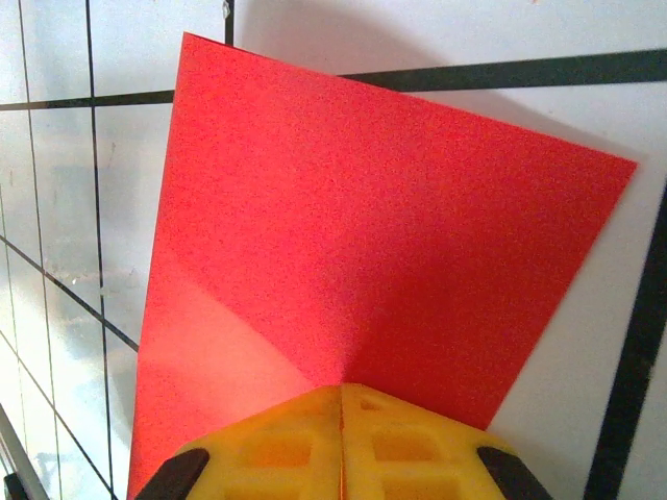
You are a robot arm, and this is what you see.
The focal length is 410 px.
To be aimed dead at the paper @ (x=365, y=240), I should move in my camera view up.
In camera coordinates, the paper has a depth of 7.8 cm.
